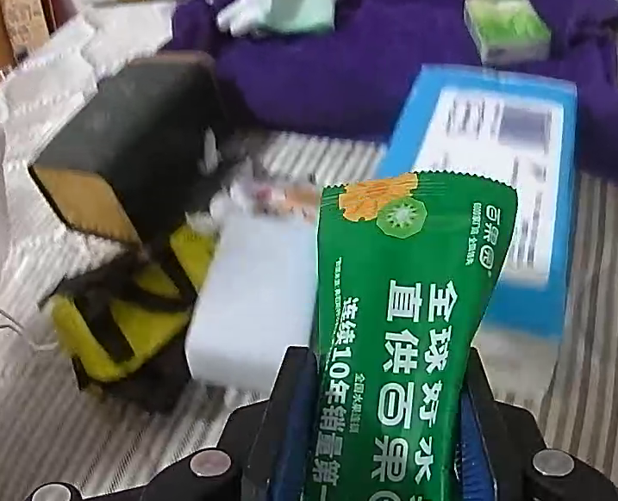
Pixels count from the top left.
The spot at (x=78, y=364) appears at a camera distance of 25 centimetres.
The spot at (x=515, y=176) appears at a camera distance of 21 centimetres.
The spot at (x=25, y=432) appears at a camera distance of 25 centimetres.
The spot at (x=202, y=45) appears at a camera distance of 43 centimetres.
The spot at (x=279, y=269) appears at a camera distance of 24 centimetres.
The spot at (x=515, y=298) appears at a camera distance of 18 centimetres.
